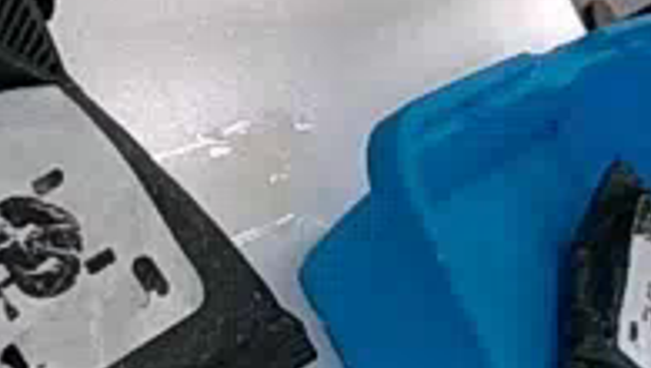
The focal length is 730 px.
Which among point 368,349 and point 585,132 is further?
point 585,132

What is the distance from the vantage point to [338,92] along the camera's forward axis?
30.5cm

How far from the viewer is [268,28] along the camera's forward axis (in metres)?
0.293

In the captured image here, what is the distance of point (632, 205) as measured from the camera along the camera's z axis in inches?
15.20

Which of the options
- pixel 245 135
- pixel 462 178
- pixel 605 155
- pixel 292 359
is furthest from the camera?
pixel 605 155

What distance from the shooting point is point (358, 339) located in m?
0.237

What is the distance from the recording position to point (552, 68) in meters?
0.297

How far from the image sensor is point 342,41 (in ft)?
1.053

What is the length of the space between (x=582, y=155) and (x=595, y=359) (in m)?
0.154

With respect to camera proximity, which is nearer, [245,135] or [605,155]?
[245,135]

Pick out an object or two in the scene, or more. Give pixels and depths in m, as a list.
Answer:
- small packet [619, 302]: 0.345 m

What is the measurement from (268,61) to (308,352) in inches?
4.62

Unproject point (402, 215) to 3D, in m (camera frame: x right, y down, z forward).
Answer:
(0.021, 0.009, 0.204)

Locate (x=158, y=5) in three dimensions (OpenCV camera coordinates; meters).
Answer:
(-0.058, -0.061, 0.258)

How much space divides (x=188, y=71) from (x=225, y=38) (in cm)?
2.7

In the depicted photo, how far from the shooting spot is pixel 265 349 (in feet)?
0.695

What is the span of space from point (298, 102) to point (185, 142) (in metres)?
0.061

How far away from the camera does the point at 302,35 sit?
1.000ft
